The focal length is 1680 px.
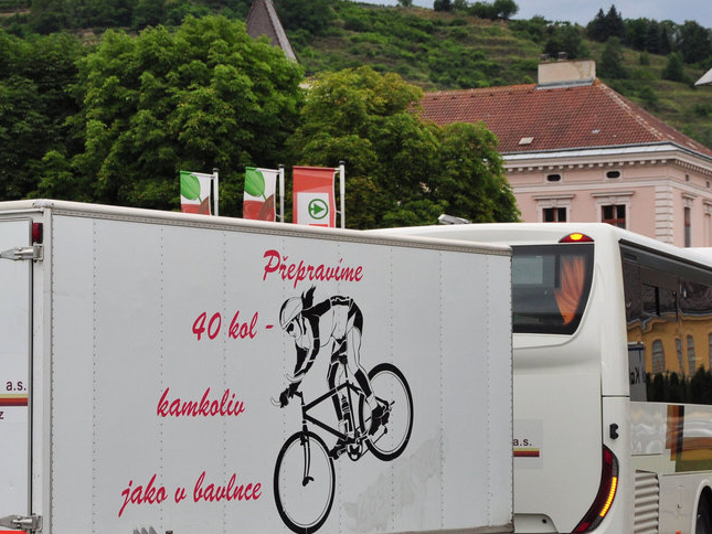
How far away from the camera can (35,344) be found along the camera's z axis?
1044 centimetres

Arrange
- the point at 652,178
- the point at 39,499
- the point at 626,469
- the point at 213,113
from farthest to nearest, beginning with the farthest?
the point at 652,178
the point at 213,113
the point at 626,469
the point at 39,499

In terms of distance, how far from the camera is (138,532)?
35.8ft

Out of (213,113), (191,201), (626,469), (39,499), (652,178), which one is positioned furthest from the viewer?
(652,178)

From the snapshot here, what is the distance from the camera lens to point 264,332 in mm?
12087

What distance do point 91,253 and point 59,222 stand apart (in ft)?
1.07

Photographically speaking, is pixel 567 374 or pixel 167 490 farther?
pixel 567 374

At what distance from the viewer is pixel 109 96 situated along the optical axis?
52578mm

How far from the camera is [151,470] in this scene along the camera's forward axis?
36.3 ft

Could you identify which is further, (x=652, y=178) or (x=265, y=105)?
(x=652, y=178)

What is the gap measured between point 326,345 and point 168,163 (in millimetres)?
38319

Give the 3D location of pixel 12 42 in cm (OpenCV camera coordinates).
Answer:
(-1166, -763, 5701)

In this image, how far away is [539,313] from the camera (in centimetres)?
1535

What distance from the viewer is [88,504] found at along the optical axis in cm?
1058

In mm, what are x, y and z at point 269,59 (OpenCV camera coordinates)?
(-2766, -6677, 54103)

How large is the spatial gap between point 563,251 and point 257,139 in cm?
3746

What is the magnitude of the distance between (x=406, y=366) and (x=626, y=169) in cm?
6700

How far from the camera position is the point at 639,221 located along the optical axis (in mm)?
79133

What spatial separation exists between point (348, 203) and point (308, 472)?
38.9 m

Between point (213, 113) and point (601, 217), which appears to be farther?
point (601, 217)

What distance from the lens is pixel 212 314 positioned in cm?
1166

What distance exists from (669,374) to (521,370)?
184cm

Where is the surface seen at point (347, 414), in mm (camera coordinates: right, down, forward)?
(-67, 1116, 12724)
